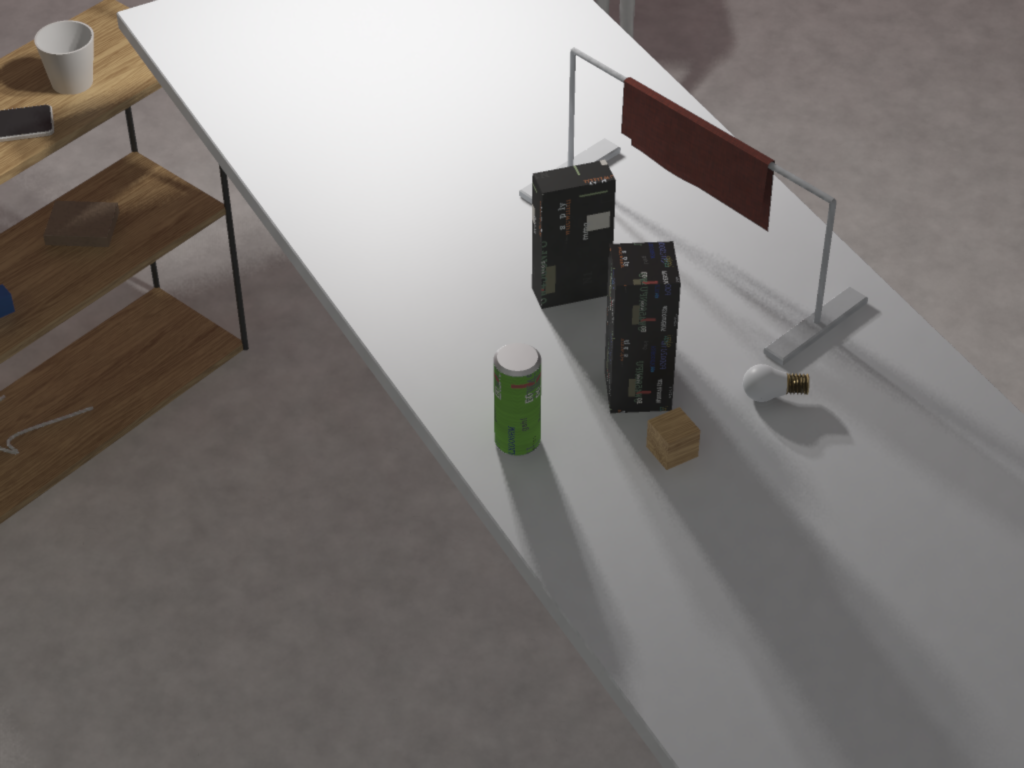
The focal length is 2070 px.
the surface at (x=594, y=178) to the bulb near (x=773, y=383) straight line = 0.32 metres.
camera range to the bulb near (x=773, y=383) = 2.39 metres.
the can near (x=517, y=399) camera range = 2.29 metres.
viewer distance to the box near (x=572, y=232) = 2.46 metres.
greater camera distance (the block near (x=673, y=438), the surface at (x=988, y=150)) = The surface at (x=988, y=150).
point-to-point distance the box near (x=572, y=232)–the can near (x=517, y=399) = 0.27 metres.
